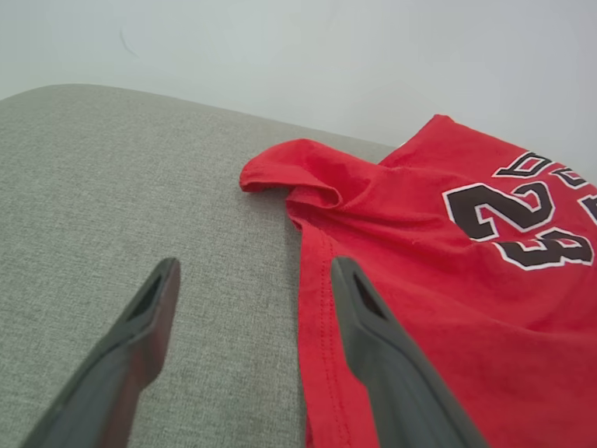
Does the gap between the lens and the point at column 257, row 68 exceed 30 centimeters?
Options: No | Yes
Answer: Yes
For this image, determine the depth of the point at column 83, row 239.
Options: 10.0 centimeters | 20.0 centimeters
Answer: 20.0 centimeters
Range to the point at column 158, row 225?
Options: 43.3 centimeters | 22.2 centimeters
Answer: 22.2 centimeters
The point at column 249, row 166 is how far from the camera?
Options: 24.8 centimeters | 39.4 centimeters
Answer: 24.8 centimeters
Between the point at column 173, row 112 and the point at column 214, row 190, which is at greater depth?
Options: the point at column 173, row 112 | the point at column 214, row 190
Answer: the point at column 173, row 112
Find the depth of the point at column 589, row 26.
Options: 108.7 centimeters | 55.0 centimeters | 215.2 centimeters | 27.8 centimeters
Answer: 55.0 centimeters
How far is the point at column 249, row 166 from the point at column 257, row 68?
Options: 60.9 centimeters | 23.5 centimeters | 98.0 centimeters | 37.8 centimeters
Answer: 37.8 centimeters
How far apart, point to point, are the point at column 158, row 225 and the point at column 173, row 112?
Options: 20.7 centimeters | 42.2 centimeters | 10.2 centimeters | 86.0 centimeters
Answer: 20.7 centimeters
